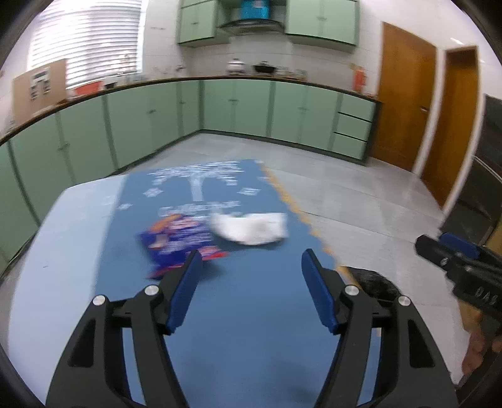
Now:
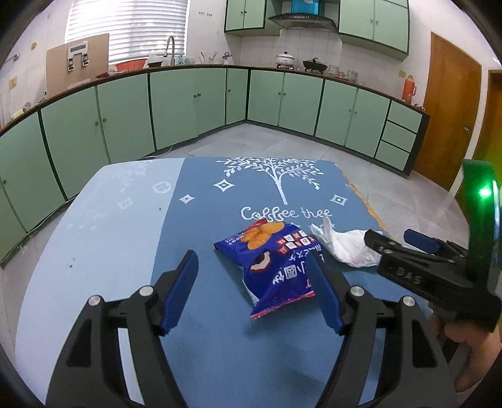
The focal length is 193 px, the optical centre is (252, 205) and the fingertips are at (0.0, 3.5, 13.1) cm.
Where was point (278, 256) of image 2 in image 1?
[166, 237]
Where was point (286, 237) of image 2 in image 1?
[175, 223]
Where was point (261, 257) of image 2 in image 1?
[155, 238]
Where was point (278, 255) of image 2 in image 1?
[167, 236]
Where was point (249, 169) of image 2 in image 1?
[177, 176]
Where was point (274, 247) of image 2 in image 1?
[164, 231]
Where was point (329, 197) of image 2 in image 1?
[239, 190]
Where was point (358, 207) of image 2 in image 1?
[268, 195]
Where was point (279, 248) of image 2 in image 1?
[168, 231]
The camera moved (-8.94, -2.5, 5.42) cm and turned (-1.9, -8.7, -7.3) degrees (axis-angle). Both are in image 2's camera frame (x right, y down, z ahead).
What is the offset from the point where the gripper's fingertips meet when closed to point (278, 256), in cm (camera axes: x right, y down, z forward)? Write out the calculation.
In image 1: (166, 237)
Lens distortion: too large to triangulate
Depth by eye: about 16.0 cm
Right of the camera: about 2.2 cm
Down from the camera: about 4.4 cm
From the fingertips = (right, down, depth) - fingertips = (2.2, 4.4, 16.0) - (0.0, 3.5, 13.1) = (2.2, 0.9, 2.9) cm
Between the fingers? no
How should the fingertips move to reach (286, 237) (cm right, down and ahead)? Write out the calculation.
In image 1: (175, 223)
Lens distortion: too large to triangulate
Depth by eye: about 17.4 cm
Right of the camera = (x - centre x) * depth / focal length = (286 - 252) * 17.4 / 193 = 3.1 cm
Down from the camera = (y - centre y) * depth / focal length = (237 - 205) * 17.4 / 193 = 2.9 cm
From the fingertips = (right, down, depth) - fingertips = (3.1, 2.9, 17.4) - (0.0, 3.5, 13.1) = (3.1, -0.6, 4.3) cm
Between the fingers? no
